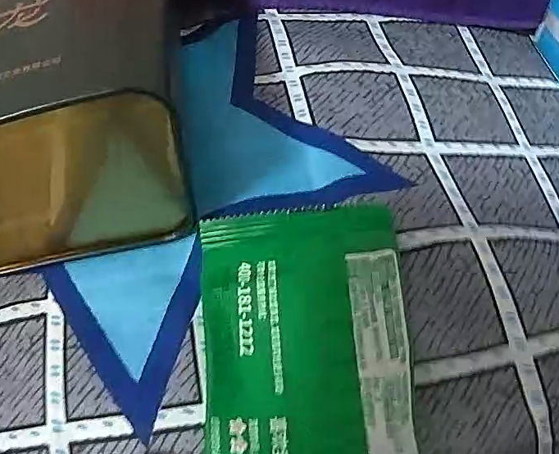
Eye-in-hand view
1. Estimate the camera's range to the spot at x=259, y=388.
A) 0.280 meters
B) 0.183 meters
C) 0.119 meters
C
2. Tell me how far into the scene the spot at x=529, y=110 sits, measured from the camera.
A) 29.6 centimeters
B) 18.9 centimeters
B
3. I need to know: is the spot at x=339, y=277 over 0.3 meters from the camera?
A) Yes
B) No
B
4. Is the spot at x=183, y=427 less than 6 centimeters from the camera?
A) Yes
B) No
B
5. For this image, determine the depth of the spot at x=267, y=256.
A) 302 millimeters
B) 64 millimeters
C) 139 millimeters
C
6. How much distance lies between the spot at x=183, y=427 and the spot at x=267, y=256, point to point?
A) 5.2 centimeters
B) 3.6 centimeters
A
